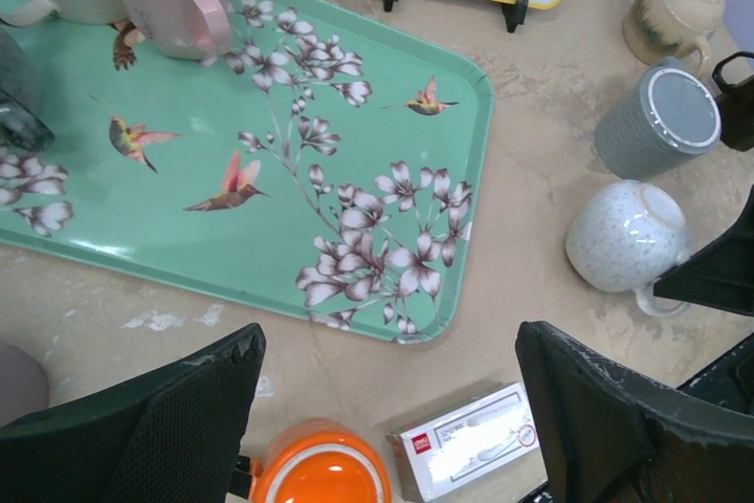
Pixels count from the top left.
Q: Someone named the side of the grey mug at 4,75 that the white mug at 627,233 is on and got it wrong. Which side did they name, left or right?
A: left
Q: To set a cup down as far from the green floral tray at 258,180 as possible, which side of the image should it go on, right or left?
A: right
Q: In a left-to-right mirrored copy of this picture, which half holds the grey ribbed cup at 659,130: left or right?
A: left
Q: Where would the grey ribbed cup at 659,130 land, top or bottom, once the image is given a quarter-turn counterclockwise?
A: top
Q: Moving sideways, through which edge could the white mug at 627,233 leave the frame after the shorter trip: right or left?
A: right
Q: The green floral tray at 258,180 would vanish from the frame earliest under a pan in which direction, right or left?
A: right
